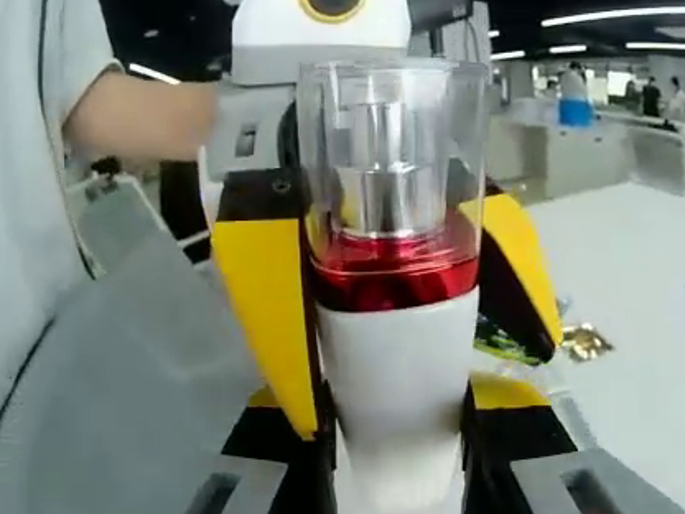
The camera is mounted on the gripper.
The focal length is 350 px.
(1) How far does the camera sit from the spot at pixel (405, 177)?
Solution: around 64 millimeters
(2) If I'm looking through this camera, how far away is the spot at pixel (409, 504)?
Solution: around 94 millimeters
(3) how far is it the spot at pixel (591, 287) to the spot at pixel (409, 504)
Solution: around 496 millimeters
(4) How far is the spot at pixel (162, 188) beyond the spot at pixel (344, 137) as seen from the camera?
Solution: around 1415 millimeters
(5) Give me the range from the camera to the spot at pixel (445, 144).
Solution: around 64 millimeters
